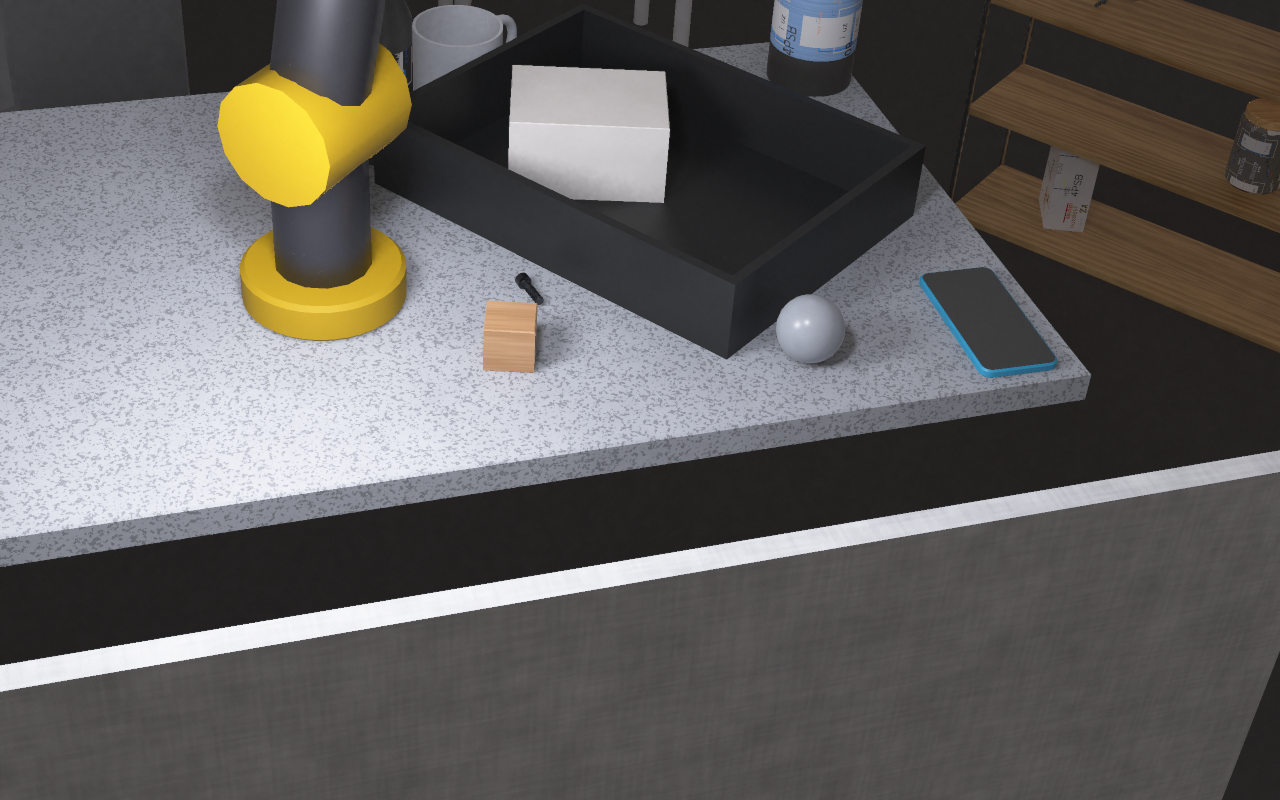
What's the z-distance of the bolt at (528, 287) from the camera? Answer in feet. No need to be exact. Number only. 5
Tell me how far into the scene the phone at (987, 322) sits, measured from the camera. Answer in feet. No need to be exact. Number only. 5
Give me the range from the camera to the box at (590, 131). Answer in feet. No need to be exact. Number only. 6
